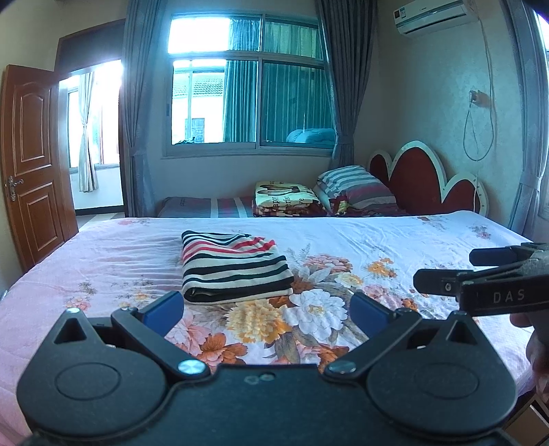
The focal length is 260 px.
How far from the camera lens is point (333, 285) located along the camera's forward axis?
53.3 cm

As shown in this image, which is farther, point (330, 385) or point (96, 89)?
point (96, 89)

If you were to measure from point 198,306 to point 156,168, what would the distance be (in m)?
1.95

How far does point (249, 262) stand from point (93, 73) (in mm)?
4178

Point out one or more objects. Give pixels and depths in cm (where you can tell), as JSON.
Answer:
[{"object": "wooden door", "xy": [31, 172]}, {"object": "folded garment", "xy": [233, 268], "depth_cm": 50.5}, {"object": "striped pillow", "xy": [357, 189], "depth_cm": 180.6}, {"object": "floral bedsheet", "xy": [103, 261], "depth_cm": 55.5}, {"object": "red headboard", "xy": [419, 182], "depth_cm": 171.2}]

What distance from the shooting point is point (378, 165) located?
2.22 metres

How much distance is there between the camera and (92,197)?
315.6 centimetres

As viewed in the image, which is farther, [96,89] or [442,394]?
[96,89]

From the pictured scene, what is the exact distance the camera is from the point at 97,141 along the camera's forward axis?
305.7cm

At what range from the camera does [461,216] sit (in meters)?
1.01

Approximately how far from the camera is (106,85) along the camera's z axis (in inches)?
108.98

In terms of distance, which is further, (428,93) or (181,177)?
(181,177)

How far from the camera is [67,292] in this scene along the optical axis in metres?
0.41

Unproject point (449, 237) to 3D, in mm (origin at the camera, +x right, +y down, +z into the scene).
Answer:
(716, 16, 813)

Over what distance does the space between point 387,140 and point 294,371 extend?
2550 millimetres

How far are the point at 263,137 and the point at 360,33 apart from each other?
153.1 cm

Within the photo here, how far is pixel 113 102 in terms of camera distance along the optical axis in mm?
2903

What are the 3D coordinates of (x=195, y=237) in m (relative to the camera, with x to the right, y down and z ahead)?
(-0.177, 0.012, 0.611)
